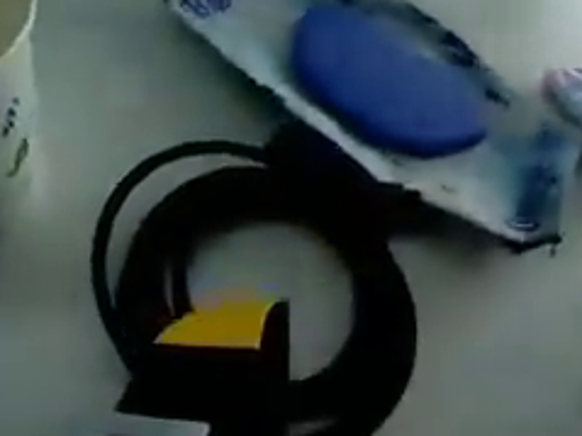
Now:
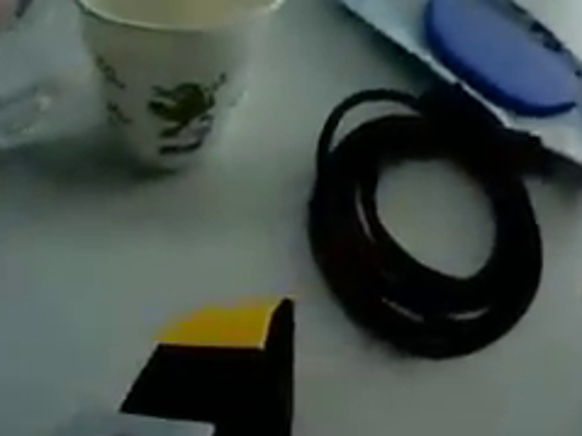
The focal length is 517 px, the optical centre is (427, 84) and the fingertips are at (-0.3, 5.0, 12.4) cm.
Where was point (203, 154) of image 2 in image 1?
[3, 224]
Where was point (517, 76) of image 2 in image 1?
[400, 109]
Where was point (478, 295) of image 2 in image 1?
[322, 402]
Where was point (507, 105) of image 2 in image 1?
[383, 147]
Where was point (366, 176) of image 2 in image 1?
[178, 251]
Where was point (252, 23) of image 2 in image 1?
out of view
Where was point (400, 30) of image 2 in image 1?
[255, 57]
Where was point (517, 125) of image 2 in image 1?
[391, 175]
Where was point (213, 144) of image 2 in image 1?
[13, 212]
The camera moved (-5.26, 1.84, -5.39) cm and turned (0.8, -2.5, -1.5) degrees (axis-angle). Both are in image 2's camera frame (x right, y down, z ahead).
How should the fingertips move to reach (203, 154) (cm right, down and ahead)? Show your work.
In image 1: (3, 224)
Lens distortion: too large to triangulate
Depth by eye ≈ 18.8 cm
Right of the camera ≈ -8.8 cm
Down from the camera ≈ 2.8 cm
From the fingertips = (right, down, depth) − fingertips = (-8.8, 2.8, 18.8) − (-0.3, 5.0, 12.4) = (-8.5, -2.2, 6.4) cm
Between the fingers? no
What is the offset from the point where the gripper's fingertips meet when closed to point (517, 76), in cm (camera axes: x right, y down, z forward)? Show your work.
In image 1: (400, 109)
Lens distortion: small
Without the rotation = (400, 109) rotated by (-0.8, 2.5, 1.5) degrees = (422, 116)
Disparity in x = 422 − 517 = -95 px
Pixels from centre = 422 − 427 = -5 px
Depth = (focal length × move right − pixels from centre × move ahead) ÷ disparity = (517 × (-5.26) − (-5) × (-5.39)) ÷ (-95) = (-2719.42 − 26.95) ÷ (-95) = -2746.37 ÷ (-95) = 28.9 cm
Right of the camera = (x − centre x) × depth ÷ focal length = (517 − 427) × 28.9 ÷ 517 = 5.0 cm
Down from the camera = (y − centre y) × depth ÷ focal length = (76 − 84) × 28.9 ÷ 517 = -0.4 cm
From the fingertips = (right, down, depth) − fingertips = (5.0, -0.4, 28.9) − (-0.3, 5.0, 12.4) = (5.3, -5.4, 16.5) cm
Between the fingers? no
